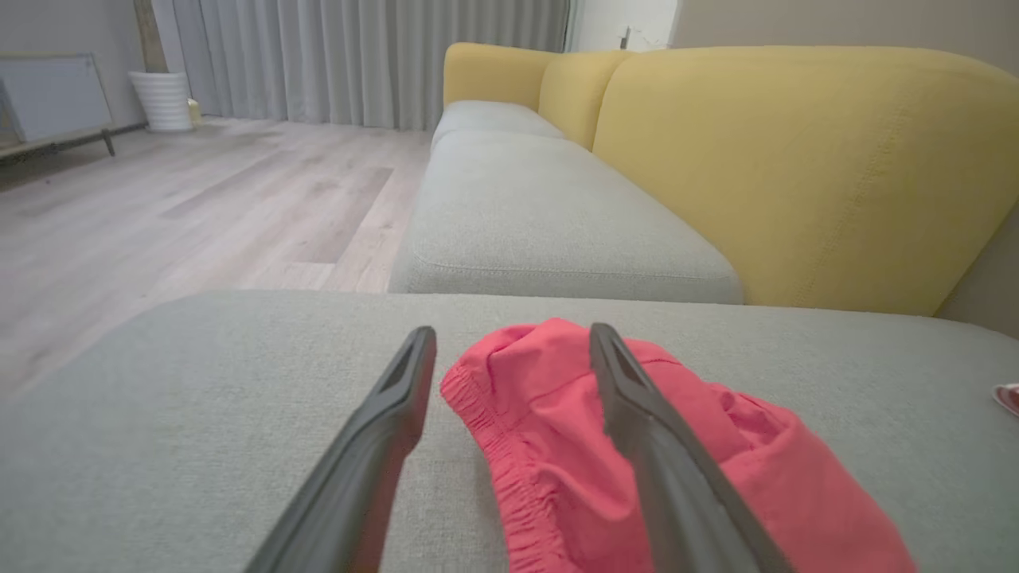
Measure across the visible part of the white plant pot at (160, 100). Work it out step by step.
True size ≈ 27.9 cm
Edge pixels: (142, 103), (188, 97)
Size in the image = √((188 - 142)² + (103 - 97)²) = 46 px
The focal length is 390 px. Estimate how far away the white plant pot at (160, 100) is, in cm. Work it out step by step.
Depth = focal length · true size / size in the image = 390 · 27.9 / 46 = 236.5 cm
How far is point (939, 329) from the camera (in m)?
0.462
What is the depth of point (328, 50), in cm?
306.3
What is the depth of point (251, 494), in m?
0.203
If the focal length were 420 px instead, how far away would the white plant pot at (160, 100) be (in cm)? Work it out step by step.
Depth = focal length · true size / size in the image = 420 · 27.9 / 46 = 254.7 cm
